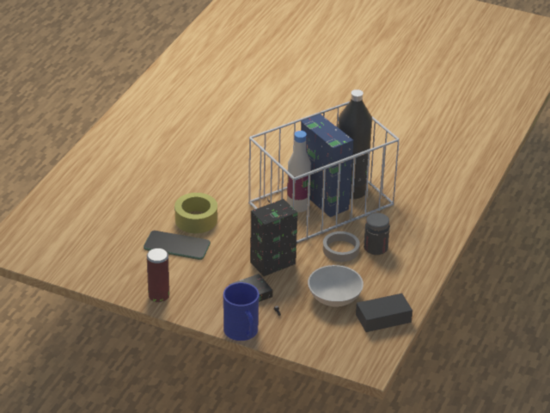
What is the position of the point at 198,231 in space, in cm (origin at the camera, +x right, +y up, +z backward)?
(-19.7, -6.3, -398.6)

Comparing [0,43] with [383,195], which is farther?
[0,43]

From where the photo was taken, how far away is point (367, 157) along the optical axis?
4.055 m

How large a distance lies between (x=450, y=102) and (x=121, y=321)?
1174 mm

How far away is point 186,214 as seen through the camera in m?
3.974

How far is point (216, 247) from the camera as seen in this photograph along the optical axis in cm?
394.7

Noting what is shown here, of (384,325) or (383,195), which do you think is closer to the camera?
(384,325)

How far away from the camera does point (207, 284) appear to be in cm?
383.2

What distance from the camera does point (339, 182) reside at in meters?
3.927

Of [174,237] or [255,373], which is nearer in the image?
[174,237]

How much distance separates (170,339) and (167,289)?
825 mm

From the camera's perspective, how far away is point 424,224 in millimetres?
4036

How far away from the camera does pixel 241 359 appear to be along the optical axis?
4499mm

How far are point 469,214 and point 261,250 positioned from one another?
0.611 meters

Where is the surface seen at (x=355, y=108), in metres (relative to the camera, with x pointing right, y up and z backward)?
(0.207, 0.251, -3.966)

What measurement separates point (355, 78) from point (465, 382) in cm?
94.9

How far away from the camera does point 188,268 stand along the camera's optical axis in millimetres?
3881
